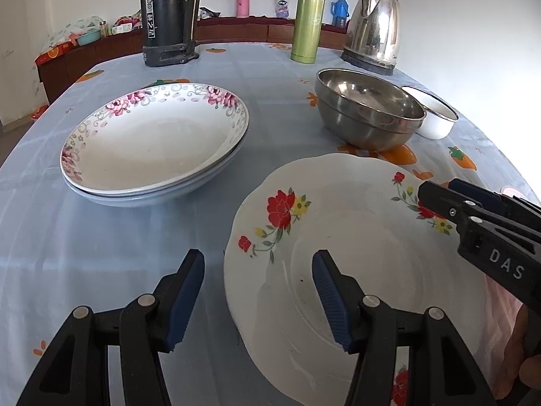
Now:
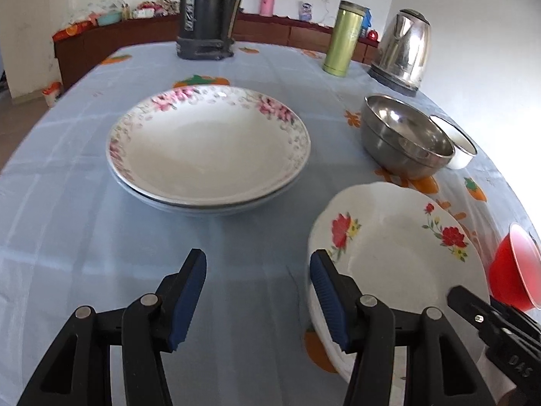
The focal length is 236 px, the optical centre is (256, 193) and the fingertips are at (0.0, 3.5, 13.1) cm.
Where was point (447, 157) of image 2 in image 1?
[416, 120]
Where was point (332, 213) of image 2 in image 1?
[268, 190]
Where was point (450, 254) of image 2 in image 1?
[430, 228]
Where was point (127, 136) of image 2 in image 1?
[82, 143]
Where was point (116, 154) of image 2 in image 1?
[69, 159]
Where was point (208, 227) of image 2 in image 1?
[150, 216]
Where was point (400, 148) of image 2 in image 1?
[361, 118]
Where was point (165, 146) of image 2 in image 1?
[119, 147]
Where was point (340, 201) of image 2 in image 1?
[278, 176]
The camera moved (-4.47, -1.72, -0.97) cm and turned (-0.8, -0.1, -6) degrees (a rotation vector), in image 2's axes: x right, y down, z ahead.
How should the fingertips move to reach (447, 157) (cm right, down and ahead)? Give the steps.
Match in image 1: (416, 120)
Lens distortion: too large to triangulate
Estimated depth ≈ 18.2 cm
Right of the camera ≈ 19.7 cm
Down from the camera ≈ -3.7 cm
From the fingertips = (right, down, depth) − fingertips = (19.7, -3.7, 18.2) − (0.0, 3.5, 13.1) = (19.7, -7.2, 5.1) cm
Is that point where the fingertips would close? no
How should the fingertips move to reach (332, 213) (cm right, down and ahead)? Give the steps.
Match in image 1: (268, 190)
Lens distortion: small
Without the rotation = (268, 190) rotated by (0.8, 0.1, 6) degrees = (269, 188)
Disparity in x = 269 − 332 = -63 px
Pixels from centre = 269 − 256 = 13 px
Depth = (focal length × move right − pixels from centre × move ahead) / disparity = (236 × (-4.47) − 13 × (-0.97)) / (-63) = (-1054.92 − (-12.61)) / (-63) = -1042.31 / (-63) = 16.5 cm
Right of the camera ≈ 5.5 cm
Down from the camera ≈ 1.5 cm
From the fingertips = (right, down, depth) − fingertips = (5.5, 1.5, 16.5) − (0.0, 3.5, 13.1) = (5.5, -2.0, 3.4) cm
Is that point where the fingertips would close? no
